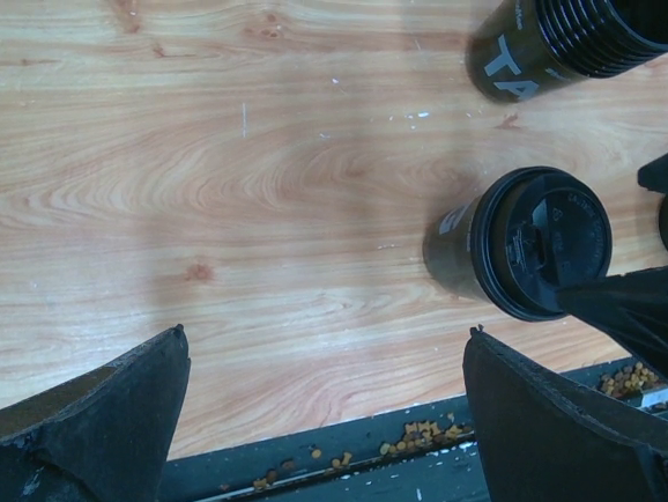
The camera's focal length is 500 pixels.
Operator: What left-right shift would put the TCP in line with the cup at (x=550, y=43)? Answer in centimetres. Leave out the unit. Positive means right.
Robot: +13.0
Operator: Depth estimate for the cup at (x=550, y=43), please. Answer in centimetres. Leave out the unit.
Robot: 29.1
